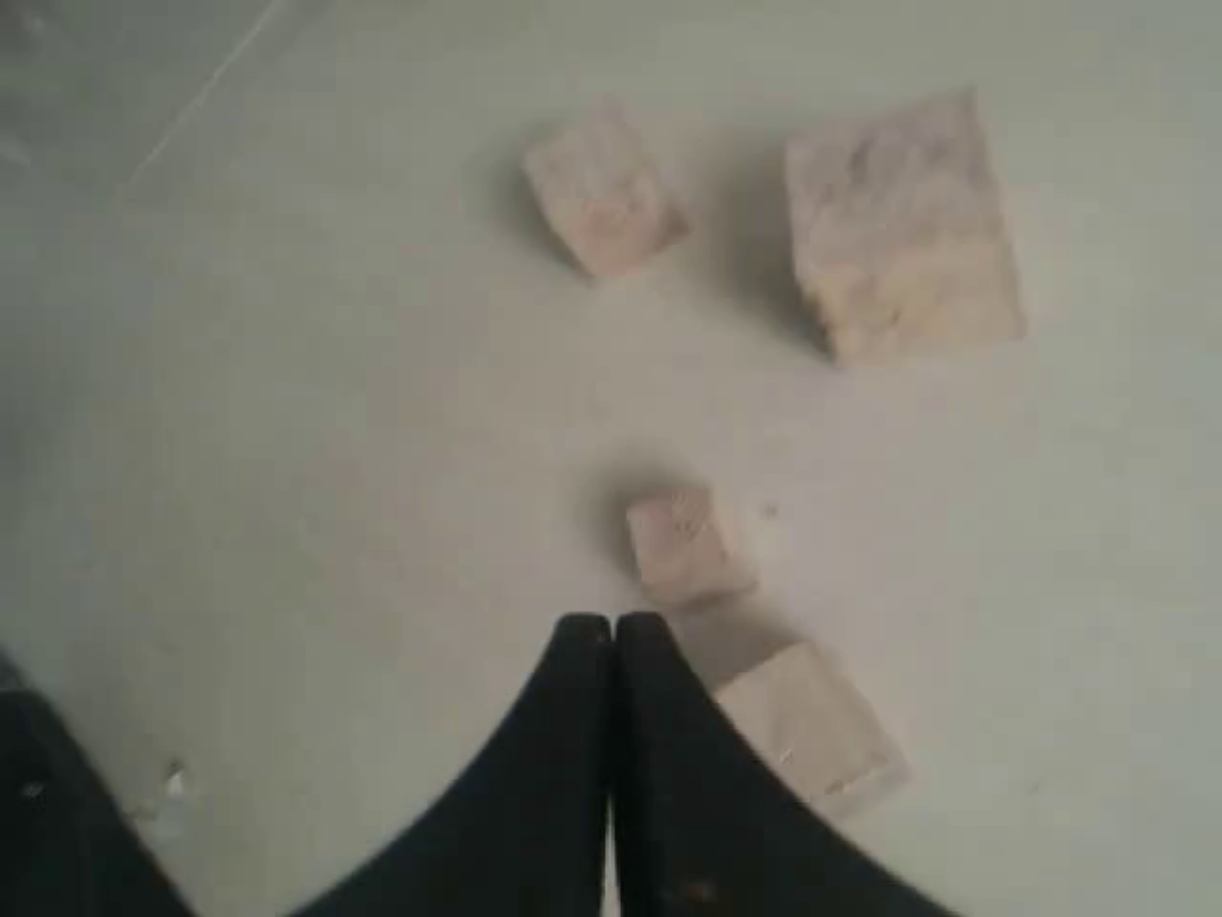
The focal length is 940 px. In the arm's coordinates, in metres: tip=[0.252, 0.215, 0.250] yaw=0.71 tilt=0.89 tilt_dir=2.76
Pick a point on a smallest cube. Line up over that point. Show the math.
Smallest cube: at (694, 558)
Going straight down, the gripper lands at: (961, 781)
Gap right in the image ≈ -0.084 m
Gap up in the image ≈ 0.082 m
Image right, in the arm's axes = (cos(yaw), sin(yaw)) = (cos(0.71), sin(0.71)) = (0.758, 0.652)
Image up, in the arm's axes = (-sin(yaw), cos(yaw)) = (-0.652, 0.758)
Move = gap right × image right + gap up × image up = -0.084 × (0.758, 0.652) + 0.082 × (-0.652, 0.758) = (-0.117, 0.007) m
Goal = tip + move = (0.252, 0.215) + (-0.117, 0.007) = (0.135, 0.222) m
Length of the move = √((-0.117)² + 0.007²) = 0.117 m
Already lined up (within 0.02 m)? 0.117 ≥ 0.02, so no
